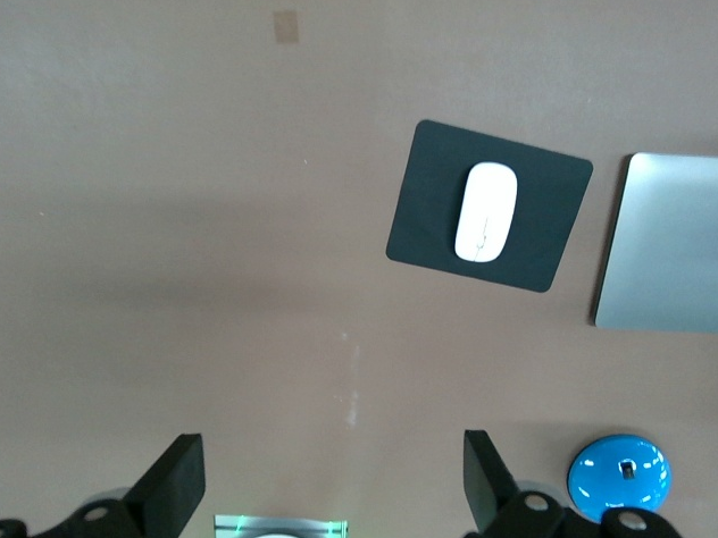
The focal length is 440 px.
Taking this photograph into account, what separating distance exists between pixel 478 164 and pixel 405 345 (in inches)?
9.32

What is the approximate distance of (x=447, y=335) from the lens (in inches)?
21.77

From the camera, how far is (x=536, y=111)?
478 millimetres

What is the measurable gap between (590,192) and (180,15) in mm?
483

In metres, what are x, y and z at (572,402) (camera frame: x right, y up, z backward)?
(0.286, -0.179, -0.582)

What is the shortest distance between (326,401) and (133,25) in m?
0.480

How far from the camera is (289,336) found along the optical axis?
1.809 ft

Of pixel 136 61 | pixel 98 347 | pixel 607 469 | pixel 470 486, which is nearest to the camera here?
pixel 470 486

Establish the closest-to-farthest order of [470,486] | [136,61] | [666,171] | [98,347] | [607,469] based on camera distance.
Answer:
[470,486], [136,61], [666,171], [98,347], [607,469]

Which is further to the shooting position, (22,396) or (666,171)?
(22,396)

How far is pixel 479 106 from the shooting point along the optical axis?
1.563 ft

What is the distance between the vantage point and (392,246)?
0.520 m

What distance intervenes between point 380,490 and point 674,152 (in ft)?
1.870

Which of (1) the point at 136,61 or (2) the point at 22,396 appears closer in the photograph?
(1) the point at 136,61

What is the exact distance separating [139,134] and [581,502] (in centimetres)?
74.3

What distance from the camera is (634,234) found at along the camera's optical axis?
51.2 cm

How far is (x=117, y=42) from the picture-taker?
456 mm

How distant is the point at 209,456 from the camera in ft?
1.974

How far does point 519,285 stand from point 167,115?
17.63 inches

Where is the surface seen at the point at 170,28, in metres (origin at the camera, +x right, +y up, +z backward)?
(-0.193, 0.247, -0.453)

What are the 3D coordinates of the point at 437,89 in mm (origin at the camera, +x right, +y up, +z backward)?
(85, 193, -471)

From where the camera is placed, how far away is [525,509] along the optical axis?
10.1cm

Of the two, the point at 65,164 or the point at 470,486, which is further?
the point at 65,164
